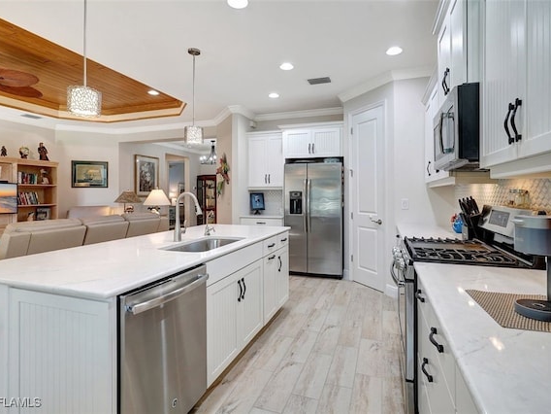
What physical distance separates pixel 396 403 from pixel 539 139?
1.66 m

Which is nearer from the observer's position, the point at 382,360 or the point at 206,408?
the point at 206,408

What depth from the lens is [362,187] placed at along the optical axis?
13.5ft

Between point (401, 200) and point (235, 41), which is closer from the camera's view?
point (235, 41)

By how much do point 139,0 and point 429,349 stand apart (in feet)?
9.86

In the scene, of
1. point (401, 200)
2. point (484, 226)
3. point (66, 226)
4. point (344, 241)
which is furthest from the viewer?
point (344, 241)

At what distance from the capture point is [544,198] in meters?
1.53

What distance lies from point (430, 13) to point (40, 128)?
690 cm

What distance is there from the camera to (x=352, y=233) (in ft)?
14.1

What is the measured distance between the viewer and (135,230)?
382cm

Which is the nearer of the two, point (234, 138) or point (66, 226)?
point (66, 226)

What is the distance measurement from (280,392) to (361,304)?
1.77 metres

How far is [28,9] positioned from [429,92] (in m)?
3.64

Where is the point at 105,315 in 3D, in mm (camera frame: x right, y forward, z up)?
(-674, 1175, -429)

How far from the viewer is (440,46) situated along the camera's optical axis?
211 cm

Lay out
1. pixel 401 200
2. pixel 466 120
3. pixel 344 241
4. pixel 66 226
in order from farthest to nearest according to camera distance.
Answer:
pixel 344 241
pixel 401 200
pixel 66 226
pixel 466 120

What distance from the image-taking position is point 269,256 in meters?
2.73

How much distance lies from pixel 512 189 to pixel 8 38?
485cm

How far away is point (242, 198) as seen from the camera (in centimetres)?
515

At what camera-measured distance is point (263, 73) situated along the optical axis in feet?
12.0

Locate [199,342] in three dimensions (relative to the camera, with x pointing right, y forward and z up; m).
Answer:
(-0.43, 1.67, -0.77)

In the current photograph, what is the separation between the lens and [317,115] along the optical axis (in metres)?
5.17

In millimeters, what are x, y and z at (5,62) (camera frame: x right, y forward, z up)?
(-3408, 3781, 1820)
